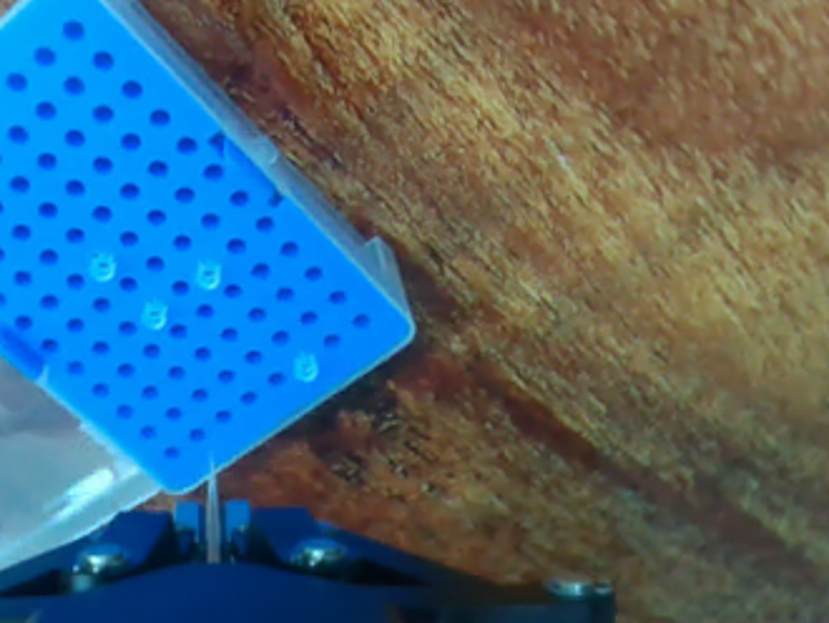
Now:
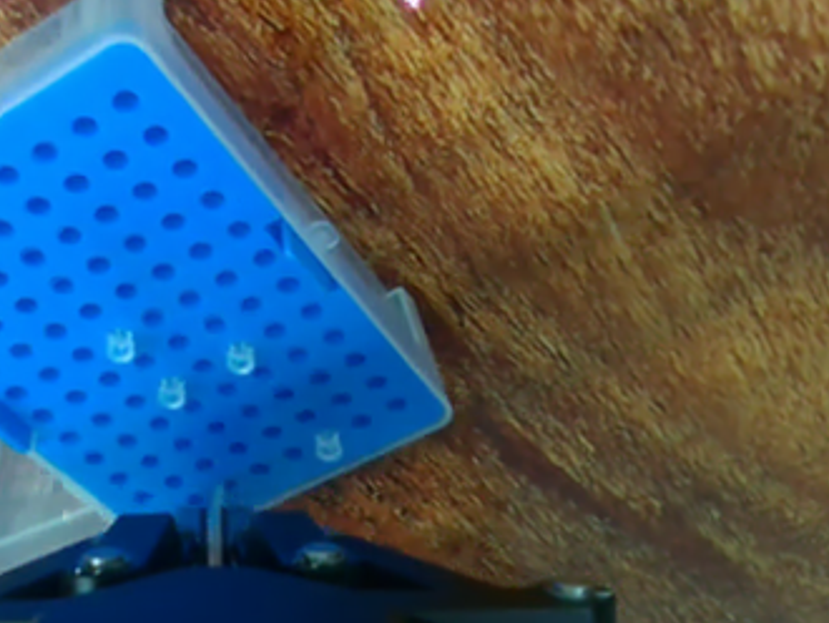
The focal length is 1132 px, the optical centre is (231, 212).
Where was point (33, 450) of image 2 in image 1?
[45, 382]
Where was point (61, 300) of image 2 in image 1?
[49, 225]
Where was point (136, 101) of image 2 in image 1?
[83, 30]
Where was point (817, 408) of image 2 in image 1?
[827, 352]
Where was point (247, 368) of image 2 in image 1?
[216, 283]
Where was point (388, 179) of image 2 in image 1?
[344, 128]
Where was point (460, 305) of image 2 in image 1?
[437, 253]
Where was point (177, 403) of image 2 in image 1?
[160, 323]
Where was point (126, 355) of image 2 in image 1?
[109, 275]
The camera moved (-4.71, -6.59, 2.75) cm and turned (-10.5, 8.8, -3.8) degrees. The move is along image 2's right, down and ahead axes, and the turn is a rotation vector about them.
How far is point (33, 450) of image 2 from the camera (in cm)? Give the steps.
Match in image 1: (45, 382)
Lens distortion: small
With the camera's turn undone = (45, 382) rotated by (10.5, -8.8, 3.8) degrees = (-142, 157)
Parallax in y = 157 - 450 = -293 px
Pixels from centre = 157 - 212 = -55 px
Depth = (focal length * move down - pixels from centre * move ahead) / parallax = (1132 * (-6.59) - (-55) * 2.75) / (-293) = (-7459.88 - (-151.25)) / (-293) = -7308.63 / (-293) = 24.9 cm
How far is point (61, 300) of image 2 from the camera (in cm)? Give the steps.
Match in image 1: (49, 225)
Lens distortion: small
With the camera's turn undone = (49, 225) rotated by (10.5, -8.8, 3.8) degrees = (-134, -7)
Parallax in y = -7 - 300 = -307 px
Pixels from centre = -7 - 212 = -219 px
Depth = (focal length * move down - pixels from centre * move ahead) / parallax = (1132 * (-6.59) - (-219) * 2.75) / (-307) = (-7459.88 - (-602.25)) / (-307) = -6857.63 / (-307) = 22.3 cm
